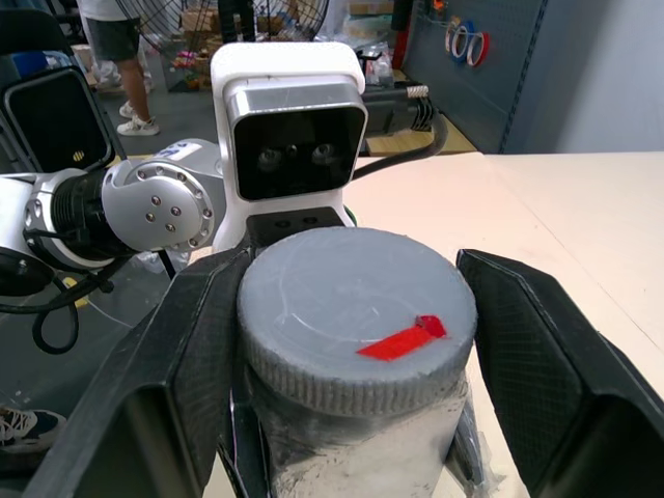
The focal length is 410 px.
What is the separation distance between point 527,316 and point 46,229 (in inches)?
10.20

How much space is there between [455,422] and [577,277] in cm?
38.7

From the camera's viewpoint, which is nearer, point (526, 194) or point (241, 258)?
point (241, 258)

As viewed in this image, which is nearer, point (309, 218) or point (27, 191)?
point (309, 218)

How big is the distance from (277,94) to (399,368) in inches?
3.24

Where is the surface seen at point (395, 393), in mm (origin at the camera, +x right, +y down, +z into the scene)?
(11, 23, 65)

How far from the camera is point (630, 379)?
0.187 ft

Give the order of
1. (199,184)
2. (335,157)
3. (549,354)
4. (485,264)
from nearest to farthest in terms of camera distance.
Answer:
1. (549,354)
2. (485,264)
3. (335,157)
4. (199,184)

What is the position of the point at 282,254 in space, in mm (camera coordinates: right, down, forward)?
(-9, 2, 90)

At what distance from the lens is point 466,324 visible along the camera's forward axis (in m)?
0.074

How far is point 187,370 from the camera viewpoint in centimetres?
6.0

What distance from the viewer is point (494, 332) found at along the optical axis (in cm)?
8.1

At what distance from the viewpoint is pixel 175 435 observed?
0.059m

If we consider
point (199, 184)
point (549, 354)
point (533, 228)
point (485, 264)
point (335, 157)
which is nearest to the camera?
point (549, 354)

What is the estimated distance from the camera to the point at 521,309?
72 mm

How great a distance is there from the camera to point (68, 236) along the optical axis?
0.236 meters

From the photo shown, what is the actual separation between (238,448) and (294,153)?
83 millimetres

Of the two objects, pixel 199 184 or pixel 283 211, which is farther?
pixel 199 184

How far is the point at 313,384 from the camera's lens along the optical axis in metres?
0.065

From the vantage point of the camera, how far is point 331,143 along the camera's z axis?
0.424 feet

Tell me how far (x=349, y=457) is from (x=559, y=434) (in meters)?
0.035

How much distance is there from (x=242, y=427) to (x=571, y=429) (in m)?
0.063

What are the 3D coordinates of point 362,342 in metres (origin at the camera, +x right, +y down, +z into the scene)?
(0.006, 0.017, 0.070)
